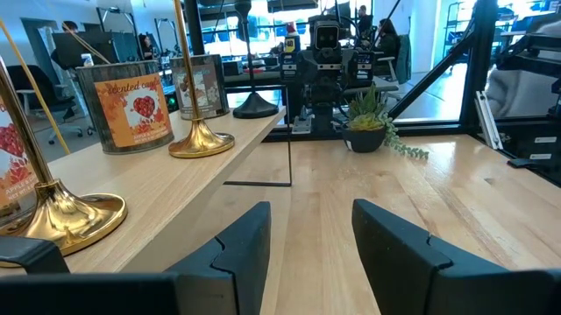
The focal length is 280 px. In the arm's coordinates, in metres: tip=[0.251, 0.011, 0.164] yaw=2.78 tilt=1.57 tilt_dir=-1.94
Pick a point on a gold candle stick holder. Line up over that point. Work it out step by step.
Gold candle stick holder: pixel (205, 143)
Going straight down, the gripper lands: below the picture
Error right in the picture ≈ -0.086 m
Error up in the picture ≈ 0.166 m
Picture right, in the arm's axes = (cos(yaw), sin(yaw)) = (cos(2.78), sin(2.78)) = (-0.935, 0.354)
Picture up, in the arm's axes = (-sin(yaw), cos(yaw)) = (-0.354, -0.935)
Move = error right * picture right + error up * picture up = -0.086 * (-0.935, 0.354) + 0.166 * (-0.354, -0.935) = (0.022, -0.186) m
Target = tip + move = (0.251, 0.011) + (0.022, -0.186) = (0.273, -0.175) m
Length of the move = sqrt(0.022^2 + (-0.186)^2) = 0.187 m
Lined up before the move (within 0.02 m)? 0.187 >= 0.02, so no
